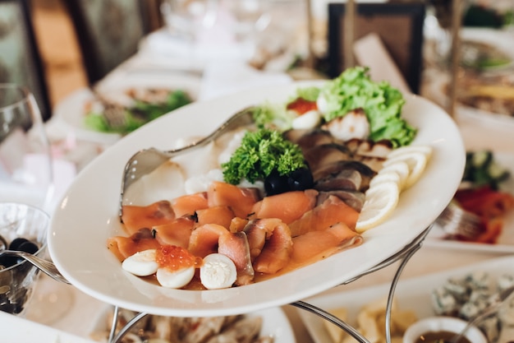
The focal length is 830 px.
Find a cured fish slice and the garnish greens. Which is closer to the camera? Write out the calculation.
Cured fish slice: pixel (323, 243), depth ~ 63.9 cm
Garnish greens: pixel (137, 113), depth ~ 130.2 cm
Comparison: 63.9 < 130.2
Closer to the camera: cured fish slice
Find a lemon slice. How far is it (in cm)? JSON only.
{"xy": [378, 205], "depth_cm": 67.0}
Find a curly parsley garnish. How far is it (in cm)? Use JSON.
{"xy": [262, 157], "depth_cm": 71.6}
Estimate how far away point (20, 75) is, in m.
1.64
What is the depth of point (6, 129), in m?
0.90
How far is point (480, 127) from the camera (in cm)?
121.7
